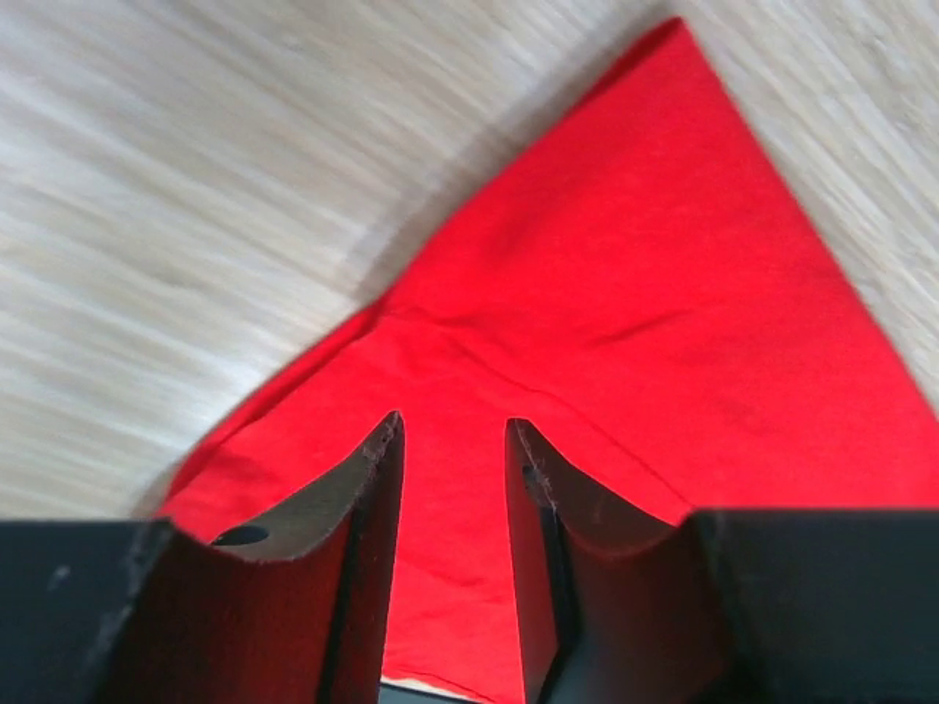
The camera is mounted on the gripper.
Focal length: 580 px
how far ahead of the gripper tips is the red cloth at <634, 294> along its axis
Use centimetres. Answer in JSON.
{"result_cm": 6.9}
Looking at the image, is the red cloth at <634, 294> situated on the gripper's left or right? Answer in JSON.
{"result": "right"}
